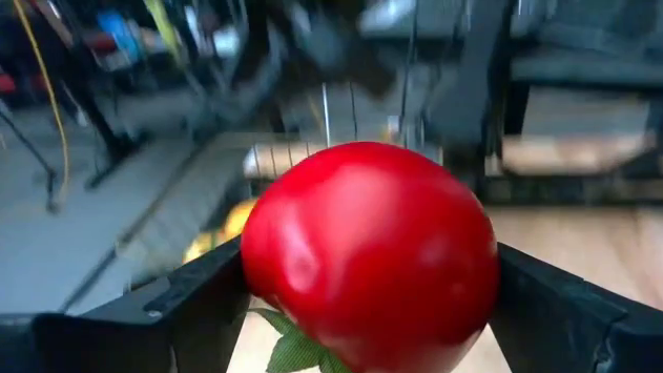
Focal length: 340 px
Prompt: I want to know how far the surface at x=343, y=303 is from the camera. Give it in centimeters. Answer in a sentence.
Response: It's roughly 6.9cm from the lens.

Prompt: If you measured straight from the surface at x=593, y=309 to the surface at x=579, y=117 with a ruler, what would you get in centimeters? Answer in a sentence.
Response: It's about 78.1cm.

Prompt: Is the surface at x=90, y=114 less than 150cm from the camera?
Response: No

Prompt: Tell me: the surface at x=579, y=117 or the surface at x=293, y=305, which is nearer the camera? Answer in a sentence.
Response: The surface at x=293, y=305 is closest.

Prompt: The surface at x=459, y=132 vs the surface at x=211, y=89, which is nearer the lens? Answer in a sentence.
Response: It's the surface at x=459, y=132.

